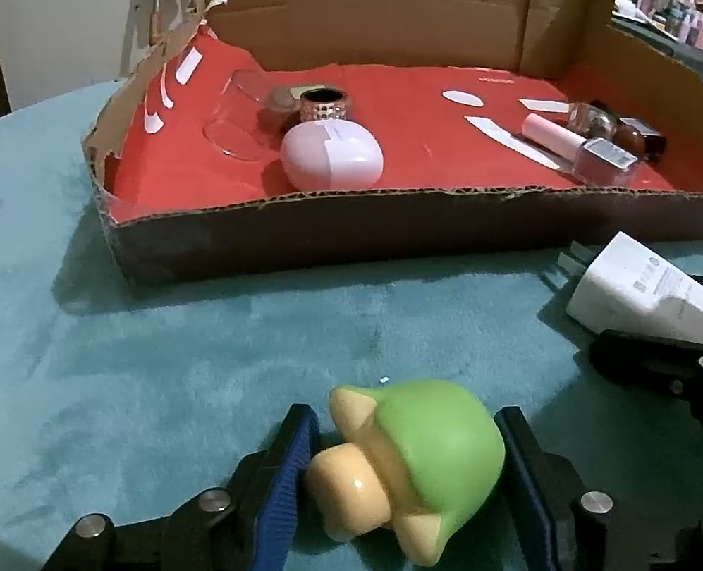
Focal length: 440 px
The distance from the camera to the point at (582, 99) is 0.333 meters.
When the point at (200, 15) and the point at (589, 3) are compared by distance to the camera, the closer is the point at (200, 15).
The direct distance between the point at (495, 396) and the point at (346, 182) works out to 0.109 meters.
Relative to the camera, the point at (495, 396) sits at a depth of 0.129 meters.
The distance separating the point at (582, 99) and the point at (295, 315) is roughly 0.344 meters.
The point at (346, 182) has a depth from the camera of 0.186 meters.
